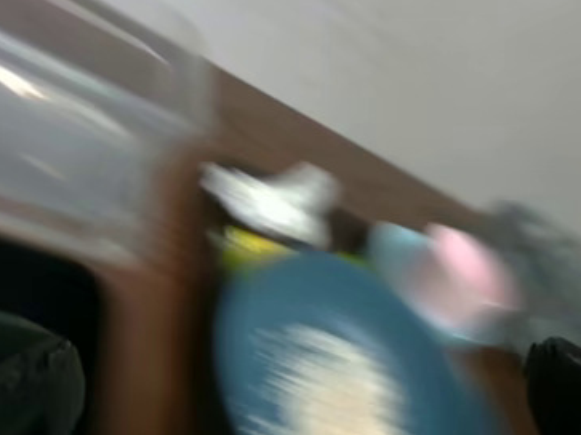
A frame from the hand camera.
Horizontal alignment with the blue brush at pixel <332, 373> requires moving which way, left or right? right
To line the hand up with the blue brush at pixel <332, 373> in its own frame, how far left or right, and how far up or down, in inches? right 0.8 in, down 7.9 in
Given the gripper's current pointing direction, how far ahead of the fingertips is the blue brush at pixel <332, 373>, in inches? about 7.4 in
